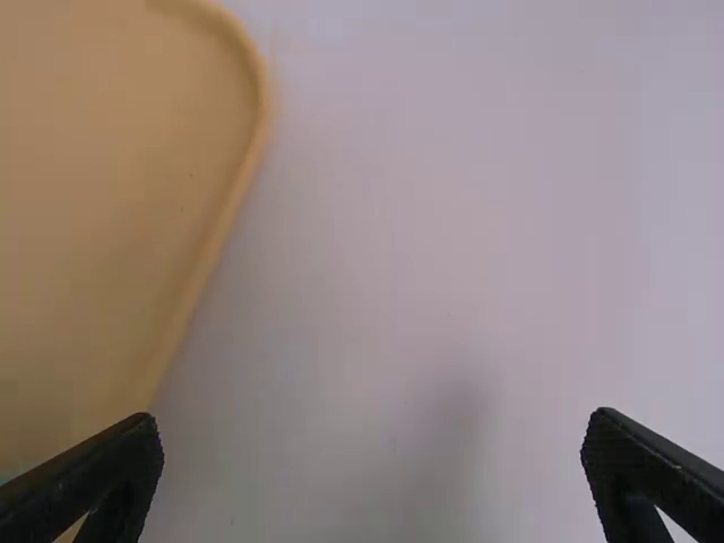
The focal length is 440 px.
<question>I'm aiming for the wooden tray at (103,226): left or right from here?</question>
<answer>left</answer>
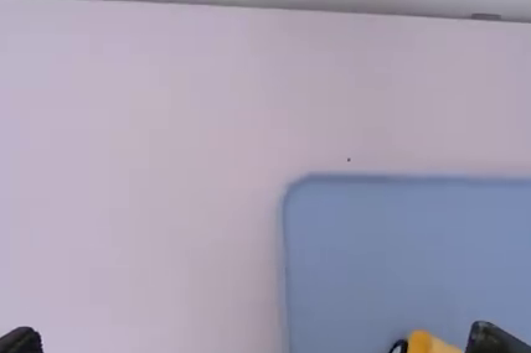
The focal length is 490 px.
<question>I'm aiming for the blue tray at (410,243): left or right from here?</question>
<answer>right</answer>
